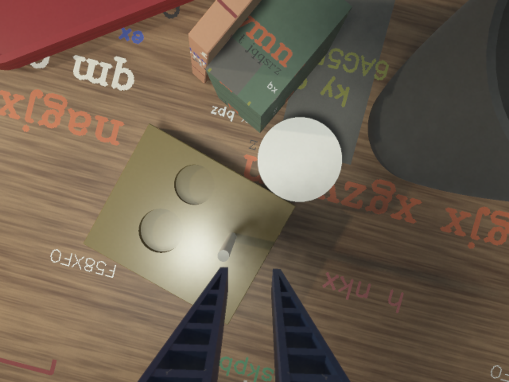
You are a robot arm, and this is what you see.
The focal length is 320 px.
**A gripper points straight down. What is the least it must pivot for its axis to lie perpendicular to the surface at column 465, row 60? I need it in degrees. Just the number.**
90

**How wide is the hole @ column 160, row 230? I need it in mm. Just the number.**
29

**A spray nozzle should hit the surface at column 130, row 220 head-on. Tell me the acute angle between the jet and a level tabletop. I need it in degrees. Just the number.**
90

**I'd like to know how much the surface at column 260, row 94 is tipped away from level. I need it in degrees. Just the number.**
0

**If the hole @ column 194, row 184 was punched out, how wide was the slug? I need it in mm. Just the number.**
26

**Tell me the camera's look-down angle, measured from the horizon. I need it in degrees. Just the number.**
88

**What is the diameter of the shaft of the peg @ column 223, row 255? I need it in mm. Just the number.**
6

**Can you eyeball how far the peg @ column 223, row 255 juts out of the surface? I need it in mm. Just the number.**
53

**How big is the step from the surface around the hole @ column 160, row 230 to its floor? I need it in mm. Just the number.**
4

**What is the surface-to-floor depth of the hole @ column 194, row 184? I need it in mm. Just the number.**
4

